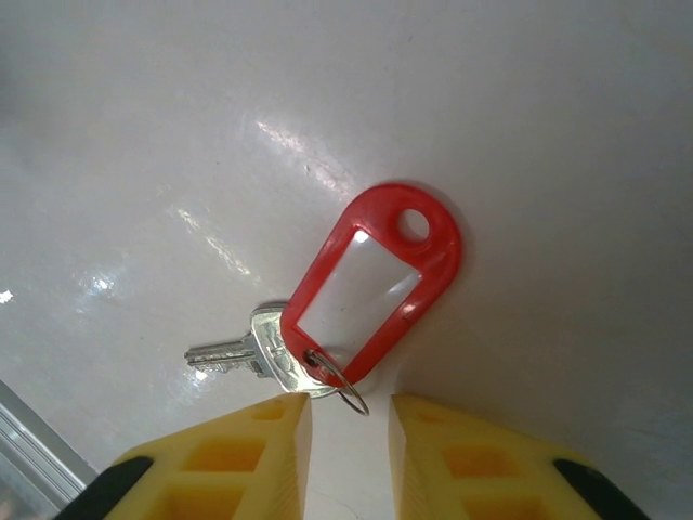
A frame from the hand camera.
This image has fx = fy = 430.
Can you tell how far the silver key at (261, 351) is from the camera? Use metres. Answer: 0.105 m.
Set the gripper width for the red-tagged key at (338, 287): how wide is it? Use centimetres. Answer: 2.2 cm.
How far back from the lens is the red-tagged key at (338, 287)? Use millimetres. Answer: 85 mm.
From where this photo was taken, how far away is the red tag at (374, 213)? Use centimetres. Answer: 7.2 cm.
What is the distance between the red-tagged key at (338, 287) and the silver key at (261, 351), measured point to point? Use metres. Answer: 0.033 m.
